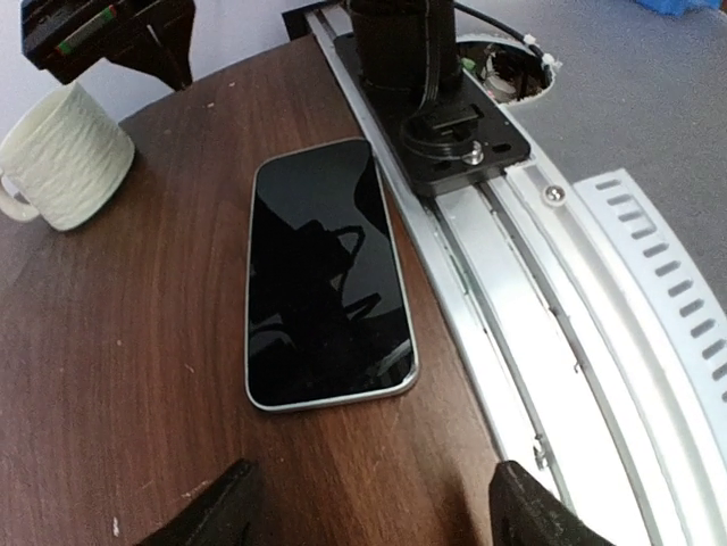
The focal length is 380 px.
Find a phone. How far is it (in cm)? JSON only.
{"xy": [327, 273], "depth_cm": 17.3}
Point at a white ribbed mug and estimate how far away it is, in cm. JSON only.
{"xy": [63, 155], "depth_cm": 19.3}
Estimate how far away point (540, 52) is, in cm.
22.9
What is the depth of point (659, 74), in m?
0.214
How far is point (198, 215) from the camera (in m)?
0.215
